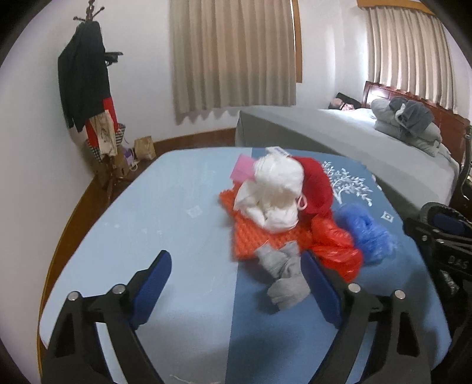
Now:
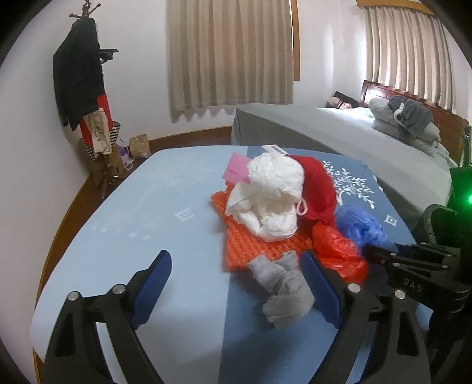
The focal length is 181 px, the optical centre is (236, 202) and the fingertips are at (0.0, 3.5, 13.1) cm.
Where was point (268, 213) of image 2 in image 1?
[272, 207]
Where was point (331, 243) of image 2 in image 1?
[327, 233]
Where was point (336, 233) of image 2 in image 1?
[332, 224]
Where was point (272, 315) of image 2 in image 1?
[276, 296]
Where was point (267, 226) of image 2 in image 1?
[271, 219]
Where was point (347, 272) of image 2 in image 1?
[342, 258]
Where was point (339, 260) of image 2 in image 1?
[334, 248]
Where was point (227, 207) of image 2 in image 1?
[236, 203]
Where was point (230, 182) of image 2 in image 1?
[237, 181]
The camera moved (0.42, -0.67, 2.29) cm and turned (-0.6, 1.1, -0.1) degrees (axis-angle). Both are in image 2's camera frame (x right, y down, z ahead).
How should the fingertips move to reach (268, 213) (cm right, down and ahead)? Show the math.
In image 1: (272, 207)
Lens distortion: small
With the camera's turn undone = (272, 207) rotated by (0.6, -1.1, 0.1) degrees = (268, 205)
Parallax in y = 205 − 213 = -8 px, too small to triangulate
Depth by eye ≈ 18.0 cm
Right of the camera = (x − centre x) × depth / focal length = (268 − 236) × 18.0 / 181 = 3.2 cm
Down from the camera = (y − centre y) × depth / focal length = (213 − 202) × 18.0 / 181 = 1.1 cm
Offset = (right, down, depth) − fingertips = (3.2, 1.1, 18.0) − (0.0, 3.5, 13.1) = (3.2, -2.4, 4.9) cm
Between the fingers? no
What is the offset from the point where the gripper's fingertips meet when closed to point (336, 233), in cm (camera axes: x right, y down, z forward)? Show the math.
In image 1: (332, 224)
Lens distortion: noticeable, but triangulation still works here
With the camera's turn undone = (332, 224) rotated by (0.6, -1.1, 0.1) degrees = (327, 222)
Parallax in y = 222 − 233 = -11 px
Pixels from centre = 222 − 202 = 20 px
Depth = (focal length × move down − pixels from centre × move ahead) / parallax = (181 × (-0.67) − 20 × 2.29) / (-11) = (-121.27 − 45.8) / (-11) = -167.07 / (-11) = 15.2 cm
Right of the camera ≈ 9.6 cm
Down from the camera ≈ 3.0 cm
Offset = (right, down, depth) − fingertips = (9.6, 3.0, 15.2) − (0.0, 3.5, 13.1) = (9.6, -0.5, 2.1) cm
Between the fingers? no
